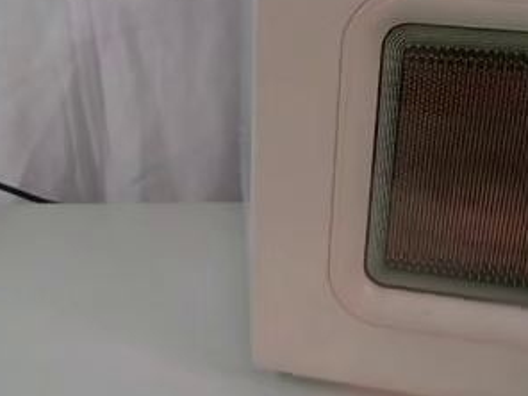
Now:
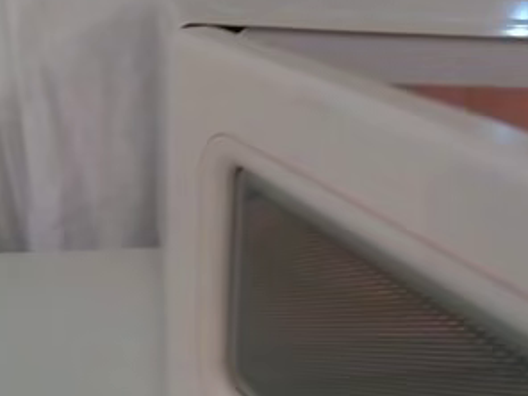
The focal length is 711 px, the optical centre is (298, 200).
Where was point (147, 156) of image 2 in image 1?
[230, 104]
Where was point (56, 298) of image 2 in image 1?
[130, 247]
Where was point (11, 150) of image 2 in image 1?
[89, 96]
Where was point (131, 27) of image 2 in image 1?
out of view
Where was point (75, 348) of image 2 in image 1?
[148, 296]
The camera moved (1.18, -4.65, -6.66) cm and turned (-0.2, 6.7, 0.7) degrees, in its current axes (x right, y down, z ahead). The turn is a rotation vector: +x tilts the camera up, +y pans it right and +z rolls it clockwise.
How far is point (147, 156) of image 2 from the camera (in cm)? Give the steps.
Same point in image 1: (230, 104)
Lens distortion: small
With the camera's turn undone = (230, 104) rotated by (0.2, -6.7, -0.7) degrees = (143, 101)
Parallax in y = 101 − 156 = -55 px
Pixels from centre = 101 − 200 = -99 px
Depth = (focal length × move down − pixels from centre × move ahead) ÷ parallax = (711 × (-4.65) − (-99) × (-6.66)) ÷ (-55) = (-3306.15 − 659.34) ÷ (-55) = -3965.49 ÷ (-55) = 72.1 cm
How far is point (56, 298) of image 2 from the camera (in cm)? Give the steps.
Same point in image 1: (130, 247)
Lens distortion: small
With the camera's turn undone = (130, 247) rotated by (0.2, -6.7, -0.7) degrees = (40, 249)
Parallax in y = 249 − 298 = -49 px
Pixels from centre = 249 − 200 = 49 px
Depth = (focal length × move down − pixels from centre × move ahead) ÷ parallax = (711 × (-4.65) − 49 × (-6.66)) ÷ (-49) = (-3306.15 − (-326.34)) ÷ (-49) = -2979.81 ÷ (-49) = 60.8 cm
